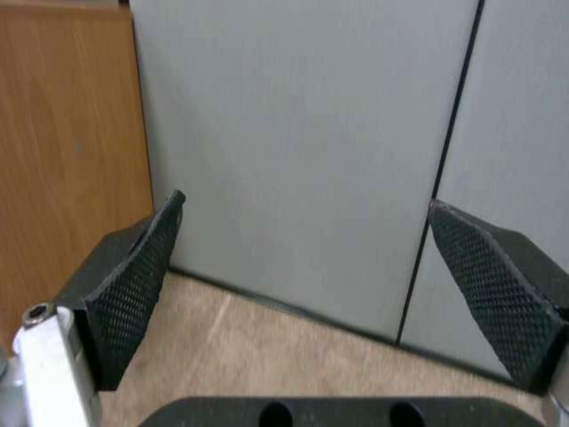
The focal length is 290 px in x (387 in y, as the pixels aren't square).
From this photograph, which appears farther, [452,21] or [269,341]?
[269,341]

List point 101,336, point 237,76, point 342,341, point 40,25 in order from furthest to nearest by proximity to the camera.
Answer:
point 342,341 → point 237,76 → point 40,25 → point 101,336

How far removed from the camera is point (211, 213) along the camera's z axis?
614 mm

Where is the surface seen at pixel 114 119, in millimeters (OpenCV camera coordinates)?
(-304, -128, 509)

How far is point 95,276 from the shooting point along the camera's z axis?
79mm

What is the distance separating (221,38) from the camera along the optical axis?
1.586ft

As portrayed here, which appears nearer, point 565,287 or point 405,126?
point 565,287

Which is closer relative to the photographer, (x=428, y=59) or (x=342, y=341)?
(x=428, y=59)

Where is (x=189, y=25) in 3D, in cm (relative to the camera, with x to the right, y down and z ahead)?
(-16.5, -24.4, 49.0)

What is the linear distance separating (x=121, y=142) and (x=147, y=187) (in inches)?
4.23

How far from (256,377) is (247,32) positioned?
45.0 cm

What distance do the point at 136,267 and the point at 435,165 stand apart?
47.1cm

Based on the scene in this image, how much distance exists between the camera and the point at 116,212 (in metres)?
0.55

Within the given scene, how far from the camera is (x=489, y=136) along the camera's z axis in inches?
16.52

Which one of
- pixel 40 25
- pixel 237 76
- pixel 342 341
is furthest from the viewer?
pixel 342 341

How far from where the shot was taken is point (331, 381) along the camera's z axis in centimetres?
52.8

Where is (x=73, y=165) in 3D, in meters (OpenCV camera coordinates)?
(-0.331, -0.058, 0.444)

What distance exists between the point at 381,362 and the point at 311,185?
0.30 m

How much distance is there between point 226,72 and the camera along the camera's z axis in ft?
1.64

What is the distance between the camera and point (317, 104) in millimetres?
476

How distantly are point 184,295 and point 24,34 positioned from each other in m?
0.44

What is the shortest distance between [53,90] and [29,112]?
4.1cm

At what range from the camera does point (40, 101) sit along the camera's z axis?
0.38m
